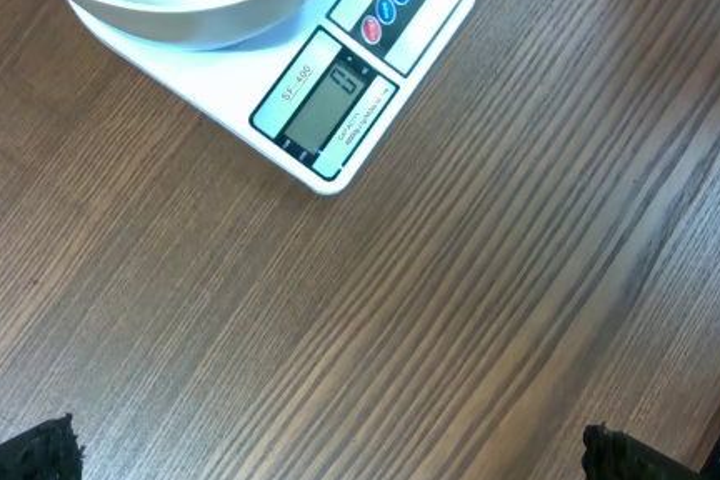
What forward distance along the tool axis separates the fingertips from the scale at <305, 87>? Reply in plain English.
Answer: Ignoring sideways offset, the scale at <305, 87> is ahead of the fingertips along the tool axis by 22.8 cm.
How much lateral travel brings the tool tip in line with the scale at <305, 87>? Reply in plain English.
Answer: Lining my fingers up with the scale at <305, 87> takes a sideways move of 1.9 cm left.
